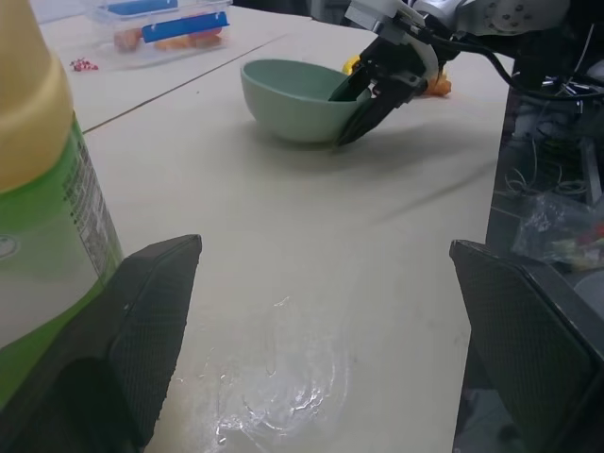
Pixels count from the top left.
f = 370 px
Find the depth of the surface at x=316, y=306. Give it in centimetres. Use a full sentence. The distance between the lens and the surface at x=316, y=306 is 22.8 cm.
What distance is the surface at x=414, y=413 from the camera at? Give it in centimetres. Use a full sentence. The distance from the camera to the surface at x=414, y=413 is 18.4 cm.
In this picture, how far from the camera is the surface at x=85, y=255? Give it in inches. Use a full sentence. The surface at x=85, y=255 appears at a camera distance of 3.5 in.
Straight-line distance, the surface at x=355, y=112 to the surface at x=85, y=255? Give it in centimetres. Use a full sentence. The real-world distance between the surface at x=355, y=112 and the surface at x=85, y=255 is approximately 29.7 cm.
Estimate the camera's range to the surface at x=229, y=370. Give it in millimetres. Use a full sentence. The z-distance from the camera to the surface at x=229, y=370 is 193 mm.
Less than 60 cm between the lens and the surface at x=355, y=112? yes
